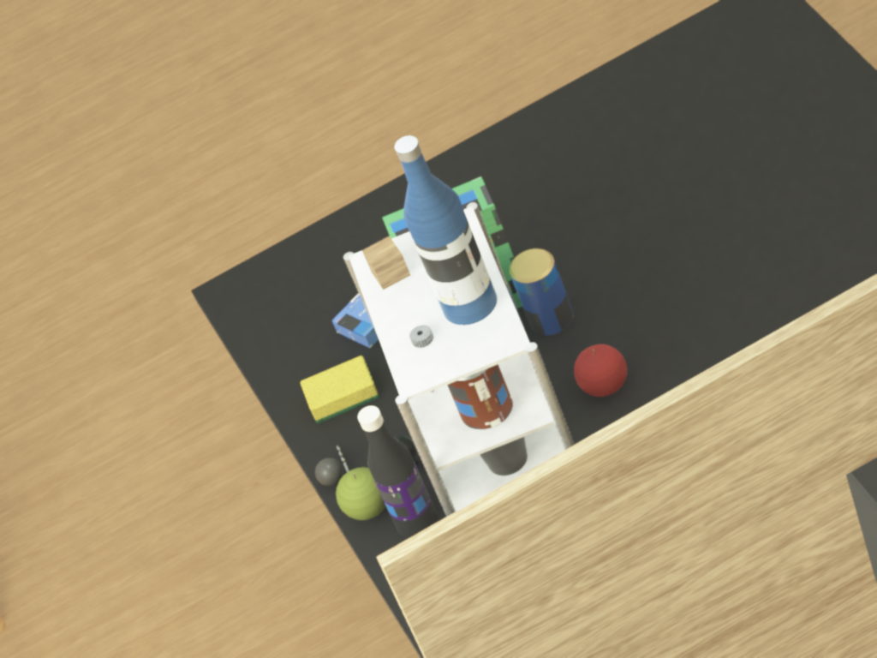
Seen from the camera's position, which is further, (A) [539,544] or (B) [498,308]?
(B) [498,308]

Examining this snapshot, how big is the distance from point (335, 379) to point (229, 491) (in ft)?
2.93

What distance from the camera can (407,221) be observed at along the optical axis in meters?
3.74

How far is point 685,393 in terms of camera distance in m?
3.57

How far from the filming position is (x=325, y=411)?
166.18 inches

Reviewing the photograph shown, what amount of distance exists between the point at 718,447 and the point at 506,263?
2.189 ft

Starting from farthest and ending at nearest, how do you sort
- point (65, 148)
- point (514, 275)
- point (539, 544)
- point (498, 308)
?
1. point (65, 148)
2. point (514, 275)
3. point (498, 308)
4. point (539, 544)

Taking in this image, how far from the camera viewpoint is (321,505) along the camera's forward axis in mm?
4997

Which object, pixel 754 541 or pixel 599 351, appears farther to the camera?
pixel 599 351

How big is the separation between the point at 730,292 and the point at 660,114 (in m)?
0.41

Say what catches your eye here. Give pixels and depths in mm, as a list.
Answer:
- sponge (339,389): 4221 mm
- bottle (396,476): 3940 mm

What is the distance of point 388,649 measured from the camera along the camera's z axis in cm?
474.0

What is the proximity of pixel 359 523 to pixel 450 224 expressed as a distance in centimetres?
55.0

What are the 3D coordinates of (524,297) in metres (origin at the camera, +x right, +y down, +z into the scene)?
(0.123, -0.045, 4.170)

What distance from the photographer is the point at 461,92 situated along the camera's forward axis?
18.452ft

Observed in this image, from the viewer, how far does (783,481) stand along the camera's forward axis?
147.16 inches

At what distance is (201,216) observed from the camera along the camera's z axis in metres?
5.59

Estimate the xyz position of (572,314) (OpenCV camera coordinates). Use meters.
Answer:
(0.195, -0.022, 4.227)
